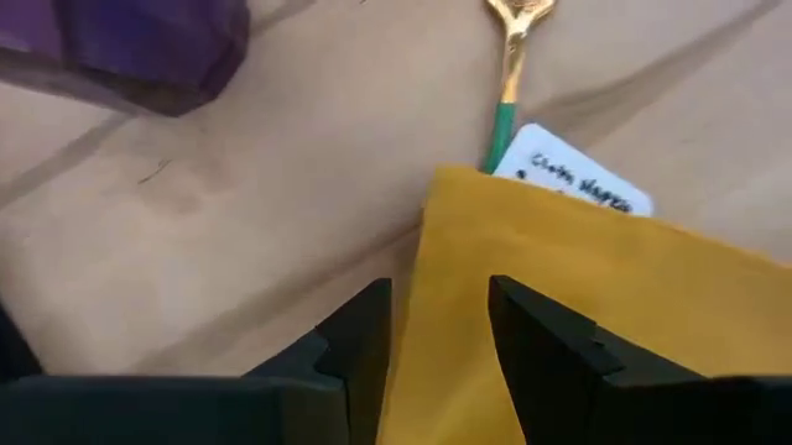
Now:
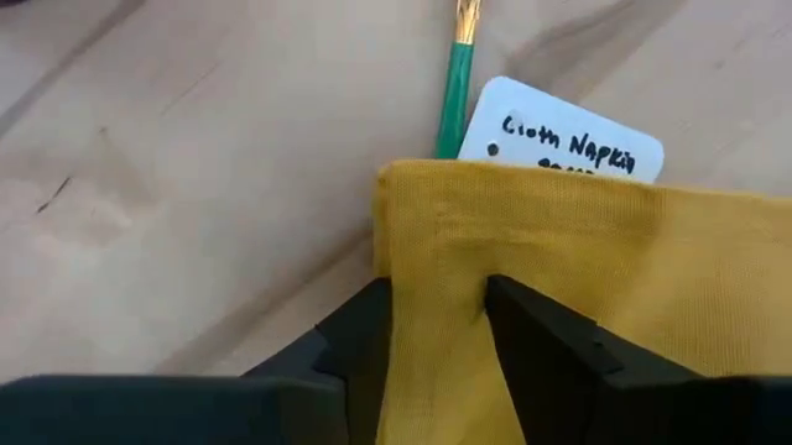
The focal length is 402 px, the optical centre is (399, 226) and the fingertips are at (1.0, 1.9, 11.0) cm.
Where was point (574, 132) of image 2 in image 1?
[585, 177]
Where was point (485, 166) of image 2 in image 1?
[514, 183]
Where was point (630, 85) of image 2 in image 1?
[627, 146]
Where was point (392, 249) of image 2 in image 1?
[427, 239]
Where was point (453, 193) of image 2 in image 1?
[485, 200]
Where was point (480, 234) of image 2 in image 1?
[501, 238]
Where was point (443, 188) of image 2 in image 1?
[478, 195]
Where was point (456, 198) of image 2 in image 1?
[486, 205]
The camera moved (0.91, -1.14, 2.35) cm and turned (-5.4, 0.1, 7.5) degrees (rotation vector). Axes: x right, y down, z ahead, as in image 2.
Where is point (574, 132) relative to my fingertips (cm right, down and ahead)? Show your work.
Match in image 1: (585, 177)
Lens distortion: small
Corrected for the turn = (585, 177) rotated by (5.4, -0.1, -7.5) degrees = (577, 114)
Shift in y = 114 − 132 = -18 px
Pixels from centre = 114 − 226 = -112 px
Depth = (focal length × move down − pixels from centre × move ahead) ÷ shift = (402 × (-1.14) − (-112) × 2.35) ÷ (-18) = (-458.28 − (-263.2)) ÷ (-18) = -195.08 ÷ (-18) = 10.8 cm
Right of the camera = (x − centre x) × depth ÷ focal length = (574 − 399) × 10.8 ÷ 402 = 4.7 cm
Down from the camera = (y − centre y) × depth ÷ focal length = (132 − 226) × 10.8 ÷ 402 = -2.5 cm
From the fingertips = (right, down, depth) − fingertips = (4.7, -2.5, 10.8) − (1.0, 1.9, 11.0) = (3.7, -4.4, -0.2) cm
Between the fingers? no
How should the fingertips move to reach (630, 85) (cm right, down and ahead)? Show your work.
Match in image 1: (627, 146)
Lens distortion: small
Corrected for the turn = (627, 146) rotated by (5.4, -0.1, -7.5) degrees = (617, 76)
Shift in x = 617 − 630 = -13 px
Pixels from centre = 617 − 399 = 218 px
Depth = (focal length × move right − pixels from centre × move ahead) ÷ shift = (402 × 0.91 − 218 × 2.35) ÷ (-13) = (365.82 − 512.3) ÷ (-13) = -146.48 ÷ (-13) = 11.3 cm
Right of the camera = (x − centre x) × depth ÷ focal length = (630 − 399) × 11.3 ÷ 402 = 6.5 cm
Down from the camera = (y − centre y) × depth ÷ focal length = (85 − 226) × 11.3 ÷ 402 = -4.0 cm
From the fingertips = (right, down, depth) − fingertips = (6.5, -4.0, 11.3) − (1.0, 1.9, 11.0) = (5.5, -5.9, 0.3) cm
Between the fingers? no
